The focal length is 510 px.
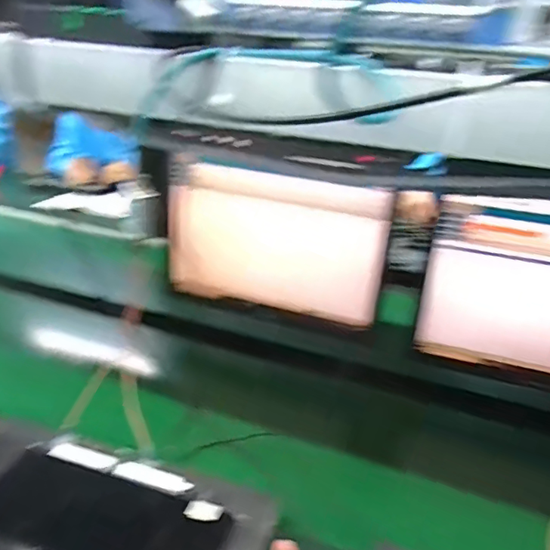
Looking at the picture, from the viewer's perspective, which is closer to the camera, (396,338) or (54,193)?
(396,338)

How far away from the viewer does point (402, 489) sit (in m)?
0.78

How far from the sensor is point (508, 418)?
0.73 meters

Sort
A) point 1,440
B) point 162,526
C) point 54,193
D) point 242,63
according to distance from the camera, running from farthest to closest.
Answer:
1. point 54,193
2. point 162,526
3. point 1,440
4. point 242,63

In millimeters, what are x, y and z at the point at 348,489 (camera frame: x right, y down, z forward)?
(117, 341, 819)

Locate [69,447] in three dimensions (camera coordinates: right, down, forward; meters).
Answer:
(-0.225, 0.189, 0.562)

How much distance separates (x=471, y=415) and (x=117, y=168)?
133.3 centimetres

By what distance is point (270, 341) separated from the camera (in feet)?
2.75

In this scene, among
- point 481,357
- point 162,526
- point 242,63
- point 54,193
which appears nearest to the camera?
point 242,63

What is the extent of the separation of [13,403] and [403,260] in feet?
3.51

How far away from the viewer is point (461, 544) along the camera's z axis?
0.72 metres

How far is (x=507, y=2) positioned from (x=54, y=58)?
0.34 metres

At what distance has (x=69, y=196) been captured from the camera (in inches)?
64.18

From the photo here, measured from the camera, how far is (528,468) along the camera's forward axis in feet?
2.32

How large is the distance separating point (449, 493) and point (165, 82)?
67.7 cm

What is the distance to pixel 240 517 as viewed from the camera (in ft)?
1.68

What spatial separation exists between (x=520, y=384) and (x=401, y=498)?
247 millimetres

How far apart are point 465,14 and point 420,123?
0.248 feet

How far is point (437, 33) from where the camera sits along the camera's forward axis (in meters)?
0.34

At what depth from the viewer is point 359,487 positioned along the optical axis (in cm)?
81.4

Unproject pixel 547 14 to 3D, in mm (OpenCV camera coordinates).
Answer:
(169, -162, 319)

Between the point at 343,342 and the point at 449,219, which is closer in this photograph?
the point at 449,219
